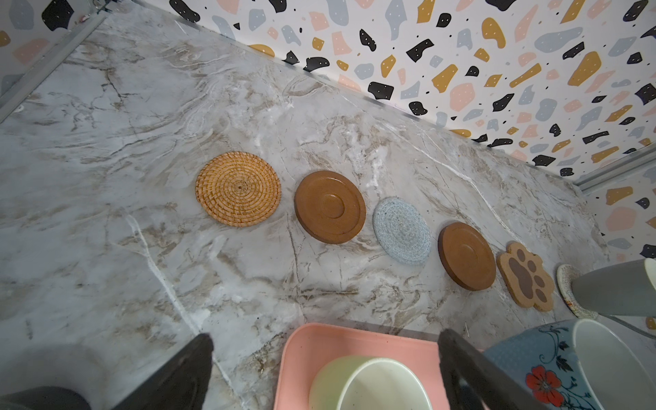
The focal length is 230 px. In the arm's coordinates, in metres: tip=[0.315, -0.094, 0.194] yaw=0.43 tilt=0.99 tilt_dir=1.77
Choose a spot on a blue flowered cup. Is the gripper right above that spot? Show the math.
Blue flowered cup: pixel (554, 369)
Spot straight below the gripper: (265, 349)
Gap right in the image ≈ 0.205 m
Gap up in the image ≈ -0.016 m
Image right, in the arm's axes = (cos(yaw), sin(yaw)) = (cos(0.43), sin(0.43)) = (0.909, 0.417)
Image up, in the arm's axes = (-sin(yaw), cos(yaw)) = (-0.417, 0.909)
Move = gap right × image right + gap up × image up = 0.205 × (0.909, 0.417) + (-0.016) × (-0.417, 0.909) = (0.193, 0.071) m
Target = tip + move = (0.315, -0.094) + (0.193, 0.071) = (0.508, -0.023) m
Distance to move = √(0.193² + 0.071²) = 0.206 m
Lined up (within 0.02 m)? 0.206 ≥ 0.02, so no
